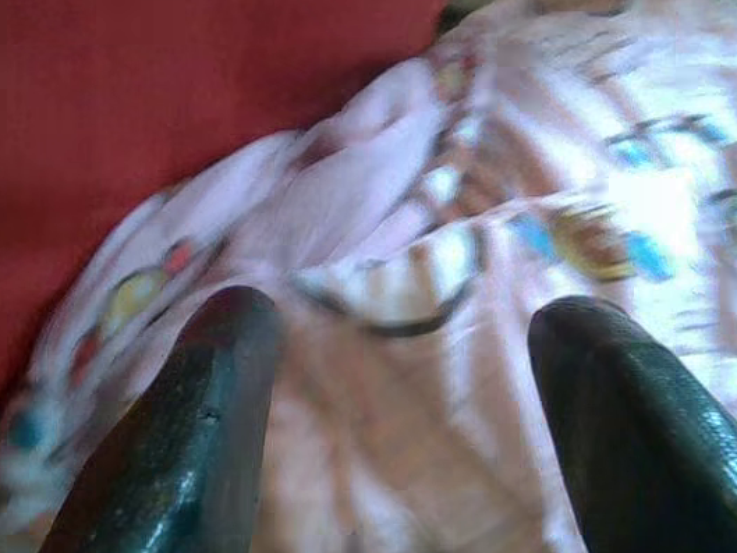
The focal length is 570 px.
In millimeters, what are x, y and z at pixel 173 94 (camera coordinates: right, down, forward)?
(-127, -118, 368)

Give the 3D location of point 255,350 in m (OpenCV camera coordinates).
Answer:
(-0.017, 0.011, 0.083)

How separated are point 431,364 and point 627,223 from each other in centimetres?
23.4

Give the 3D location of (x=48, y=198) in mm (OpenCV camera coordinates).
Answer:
(-183, -44, 322)

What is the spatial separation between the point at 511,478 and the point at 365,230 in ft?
0.70

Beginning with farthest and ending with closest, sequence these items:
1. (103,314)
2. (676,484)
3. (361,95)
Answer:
(361,95) > (103,314) > (676,484)

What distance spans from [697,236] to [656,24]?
47.3cm

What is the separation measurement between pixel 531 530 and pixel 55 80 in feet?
1.16

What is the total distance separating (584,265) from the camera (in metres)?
0.42

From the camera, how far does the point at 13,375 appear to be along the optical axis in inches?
14.65

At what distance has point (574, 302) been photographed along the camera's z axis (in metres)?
0.10

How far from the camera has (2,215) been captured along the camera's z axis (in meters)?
0.29

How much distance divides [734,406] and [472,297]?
213 millimetres

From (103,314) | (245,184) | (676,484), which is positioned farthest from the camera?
(245,184)

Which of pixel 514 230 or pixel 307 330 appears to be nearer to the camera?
pixel 307 330

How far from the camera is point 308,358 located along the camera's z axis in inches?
14.08

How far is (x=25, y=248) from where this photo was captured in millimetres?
332

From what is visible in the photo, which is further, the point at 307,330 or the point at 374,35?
the point at 374,35

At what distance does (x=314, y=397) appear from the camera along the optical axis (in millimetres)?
357

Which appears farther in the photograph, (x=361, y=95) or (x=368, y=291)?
(x=361, y=95)

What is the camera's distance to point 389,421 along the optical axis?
351 mm

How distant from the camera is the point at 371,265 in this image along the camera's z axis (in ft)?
1.22

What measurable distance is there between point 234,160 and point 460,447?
0.31m
